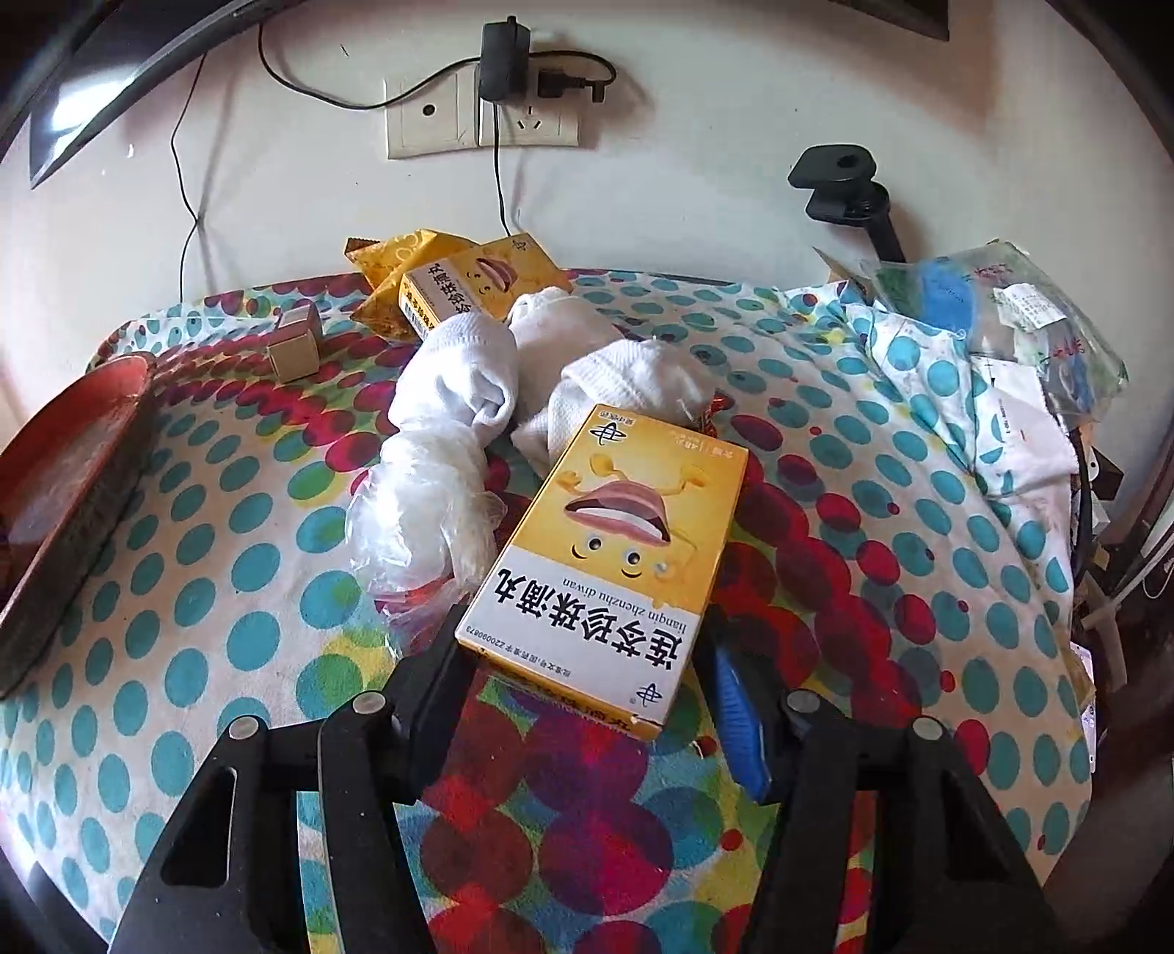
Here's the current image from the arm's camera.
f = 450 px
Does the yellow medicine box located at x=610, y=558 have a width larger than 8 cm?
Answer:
nope
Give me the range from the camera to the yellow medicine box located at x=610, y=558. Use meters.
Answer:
0.107 m
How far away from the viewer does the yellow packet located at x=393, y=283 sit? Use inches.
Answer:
8.8 in
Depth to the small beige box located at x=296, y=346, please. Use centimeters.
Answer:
22.6 cm
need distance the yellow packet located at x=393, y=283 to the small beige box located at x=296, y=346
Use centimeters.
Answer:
7.4 cm
